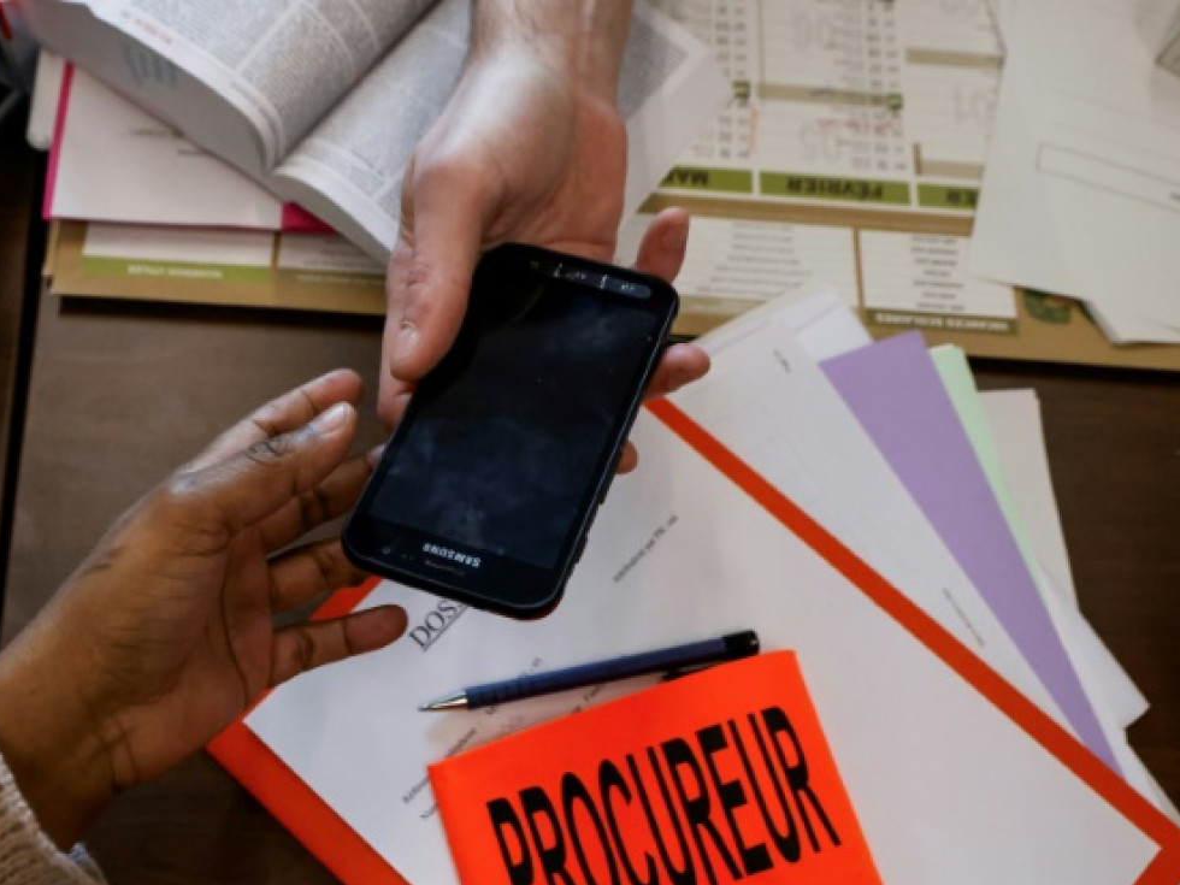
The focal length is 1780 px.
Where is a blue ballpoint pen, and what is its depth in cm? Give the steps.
Location: (602, 672)
Opposite edges: (425, 708), (757, 642)
Size in pixels = √((757 − 425)² + (708 − 642)²) = 338 px
Actual size ≈ 13.9 cm
Distance from the camera = focal length × actual size / size in pixels = 1780 × 13.9 / 338 = 73.2 cm
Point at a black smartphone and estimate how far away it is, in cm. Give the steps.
Location: (514, 431)
Opposite edges: (425, 590), (606, 264)
Size in pixels = √((606 − 425)² + (590 − 264)²) = 373 px
Actual size ≈ 14.6 cm
Distance from the camera = focal length × actual size / size in pixels = 1780 × 14.6 / 373 = 69.7 cm
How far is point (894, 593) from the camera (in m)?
0.754
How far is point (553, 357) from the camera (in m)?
0.710
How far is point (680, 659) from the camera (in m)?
0.730
